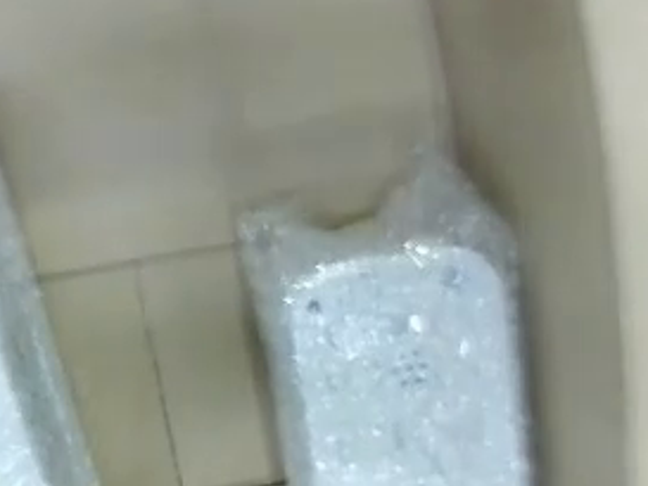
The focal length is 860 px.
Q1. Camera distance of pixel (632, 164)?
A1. The camera is 0.22 metres from pixel (632, 164).

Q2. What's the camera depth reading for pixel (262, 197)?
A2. Maybe 0.30 metres.

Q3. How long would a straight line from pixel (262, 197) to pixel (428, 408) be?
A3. roughly 0.09 metres

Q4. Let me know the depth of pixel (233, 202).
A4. I'd estimate 0.30 metres.

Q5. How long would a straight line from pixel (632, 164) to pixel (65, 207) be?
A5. That's roughly 0.19 metres.

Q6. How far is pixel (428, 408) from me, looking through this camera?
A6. Its depth is about 0.27 metres.

